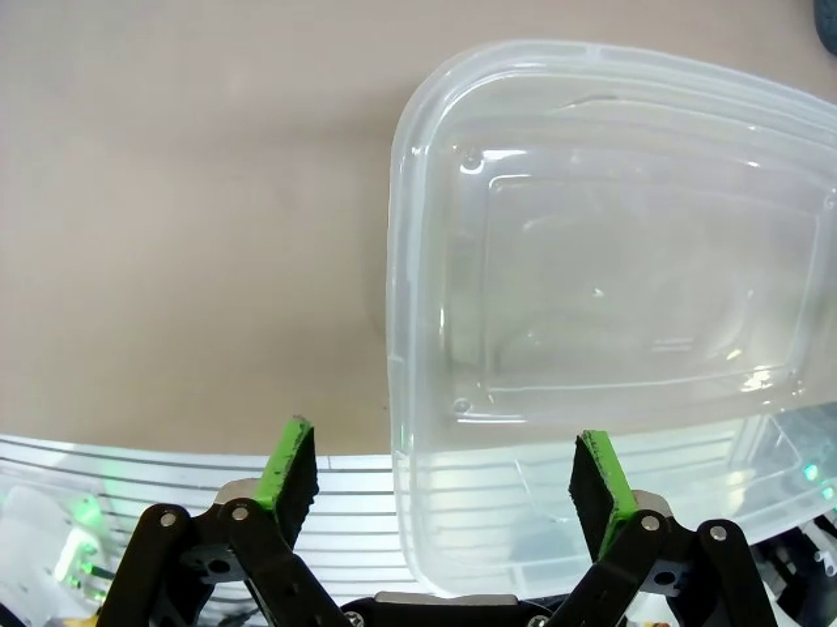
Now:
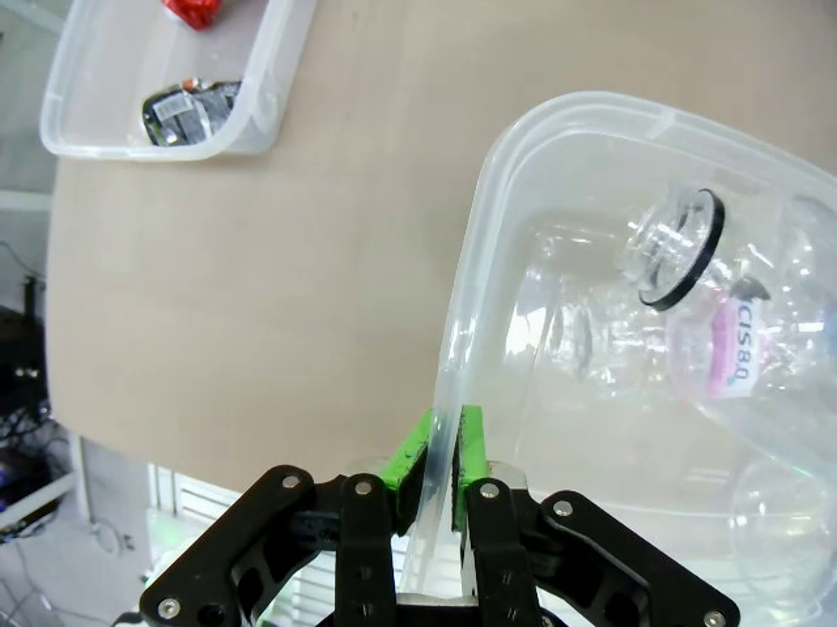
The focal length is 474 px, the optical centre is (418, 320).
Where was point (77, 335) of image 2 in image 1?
out of view
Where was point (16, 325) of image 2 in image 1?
out of view
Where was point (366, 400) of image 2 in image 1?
out of view
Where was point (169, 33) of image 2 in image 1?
out of view
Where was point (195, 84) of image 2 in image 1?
out of view
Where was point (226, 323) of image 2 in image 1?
out of view
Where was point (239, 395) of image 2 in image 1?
out of view
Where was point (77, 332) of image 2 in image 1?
out of view
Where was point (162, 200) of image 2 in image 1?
out of view
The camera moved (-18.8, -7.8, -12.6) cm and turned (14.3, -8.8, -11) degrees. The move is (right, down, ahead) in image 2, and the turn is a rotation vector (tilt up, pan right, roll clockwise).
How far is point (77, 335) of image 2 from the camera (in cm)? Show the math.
In image 1: out of view, so can't triangulate
Depth by eye ≈ 40.4 cm
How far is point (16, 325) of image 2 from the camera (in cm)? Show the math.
In image 1: out of view, so can't triangulate
Depth by eye ≈ 123.0 cm
